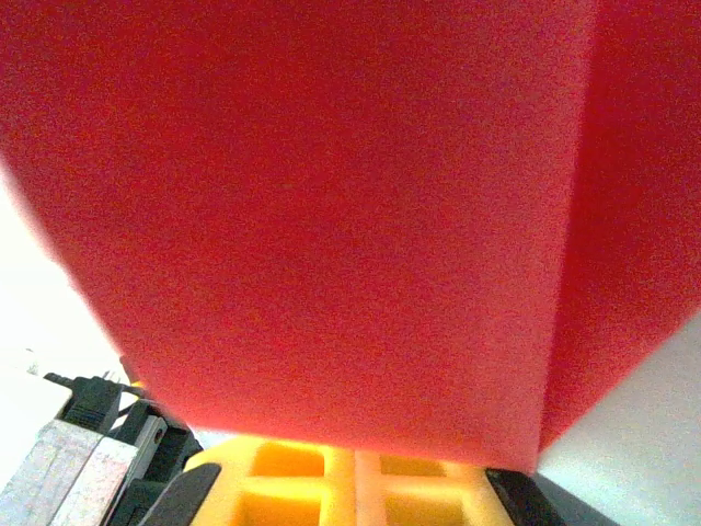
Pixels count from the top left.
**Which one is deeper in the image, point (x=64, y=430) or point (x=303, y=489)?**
Point (x=64, y=430) is further away.

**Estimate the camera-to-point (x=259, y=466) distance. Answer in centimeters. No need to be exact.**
Looks like 7 centimetres.

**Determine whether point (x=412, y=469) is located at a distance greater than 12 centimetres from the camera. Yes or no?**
no

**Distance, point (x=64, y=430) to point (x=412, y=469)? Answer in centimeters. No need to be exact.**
The distance is about 9 centimetres.

